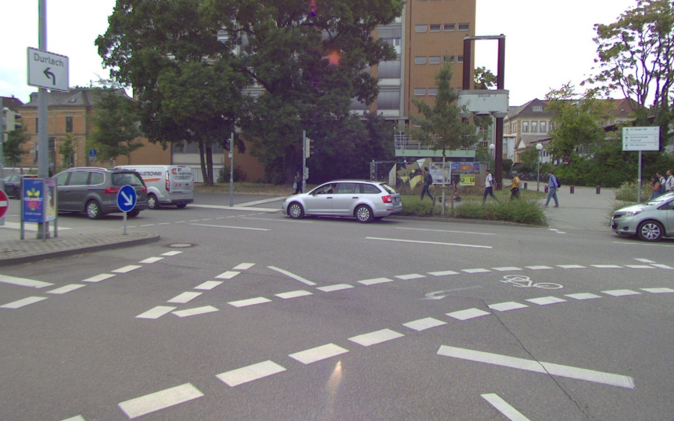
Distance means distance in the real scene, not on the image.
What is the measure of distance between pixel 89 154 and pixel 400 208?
30738 millimetres

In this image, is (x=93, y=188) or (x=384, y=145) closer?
(x=93, y=188)

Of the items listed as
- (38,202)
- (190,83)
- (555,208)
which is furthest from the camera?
(190,83)

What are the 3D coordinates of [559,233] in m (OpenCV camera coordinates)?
(6.58, 0.62, 14.22)

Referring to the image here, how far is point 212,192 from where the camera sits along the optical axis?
97.3 feet

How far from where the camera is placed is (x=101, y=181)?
1527 cm

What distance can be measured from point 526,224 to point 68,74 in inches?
566

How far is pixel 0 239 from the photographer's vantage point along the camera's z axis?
927 centimetres

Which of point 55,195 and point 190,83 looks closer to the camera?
point 55,195

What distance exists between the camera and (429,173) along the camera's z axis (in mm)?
23685

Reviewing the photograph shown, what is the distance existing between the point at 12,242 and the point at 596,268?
10399 millimetres

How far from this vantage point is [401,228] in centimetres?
1436

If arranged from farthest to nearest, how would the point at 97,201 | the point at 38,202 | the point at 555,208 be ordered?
the point at 555,208 → the point at 38,202 → the point at 97,201

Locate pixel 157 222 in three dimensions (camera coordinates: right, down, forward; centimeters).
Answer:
(-554, 37, 1420)

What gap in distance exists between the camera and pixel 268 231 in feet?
41.7

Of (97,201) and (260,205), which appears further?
(260,205)

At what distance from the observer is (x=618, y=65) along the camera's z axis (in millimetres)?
43336

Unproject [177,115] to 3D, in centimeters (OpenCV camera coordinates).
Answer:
(-945, -542, 2696)

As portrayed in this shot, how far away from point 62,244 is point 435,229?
32.4ft

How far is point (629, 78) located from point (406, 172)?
30.9 metres

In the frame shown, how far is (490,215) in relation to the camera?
690 inches

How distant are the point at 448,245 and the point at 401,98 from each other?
46.6 m

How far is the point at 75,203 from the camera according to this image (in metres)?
15.5
